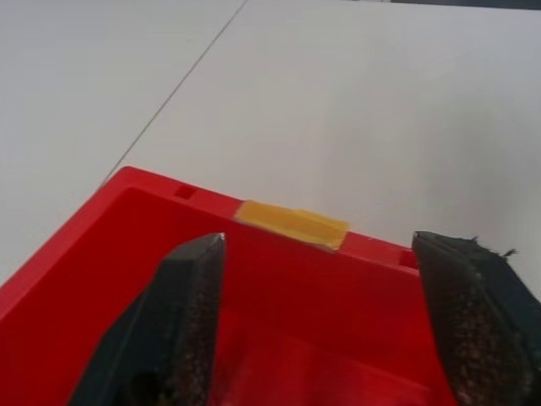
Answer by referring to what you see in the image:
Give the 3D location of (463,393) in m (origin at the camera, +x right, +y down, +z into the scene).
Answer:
(0.035, 0.035, 0.071)

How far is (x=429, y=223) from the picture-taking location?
0.826ft

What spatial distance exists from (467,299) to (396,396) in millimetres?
122

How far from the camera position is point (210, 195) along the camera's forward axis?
0.521 feet

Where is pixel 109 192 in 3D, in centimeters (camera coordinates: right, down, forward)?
(-6.3, -0.4, 16.1)

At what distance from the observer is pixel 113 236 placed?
0.164 meters

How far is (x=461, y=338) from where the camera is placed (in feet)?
0.238

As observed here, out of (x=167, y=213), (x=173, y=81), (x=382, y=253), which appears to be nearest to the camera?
(x=382, y=253)

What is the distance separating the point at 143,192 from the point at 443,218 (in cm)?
18.5

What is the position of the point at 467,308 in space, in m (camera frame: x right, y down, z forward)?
(0.035, 0.019, 0.071)

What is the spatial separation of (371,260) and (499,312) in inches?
2.89

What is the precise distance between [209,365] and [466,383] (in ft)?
0.155

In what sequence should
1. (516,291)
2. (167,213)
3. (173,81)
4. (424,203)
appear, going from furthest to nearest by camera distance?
(173,81) → (424,203) → (167,213) → (516,291)

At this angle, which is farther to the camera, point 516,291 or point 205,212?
point 205,212

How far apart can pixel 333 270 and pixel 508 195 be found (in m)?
0.185

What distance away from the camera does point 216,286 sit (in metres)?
0.089

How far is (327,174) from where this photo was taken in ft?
0.945

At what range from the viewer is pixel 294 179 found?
0.286 m

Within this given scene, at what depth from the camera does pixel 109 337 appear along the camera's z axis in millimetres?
66

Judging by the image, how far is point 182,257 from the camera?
0.081 meters

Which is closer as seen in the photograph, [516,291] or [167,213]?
[516,291]

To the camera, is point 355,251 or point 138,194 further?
point 138,194
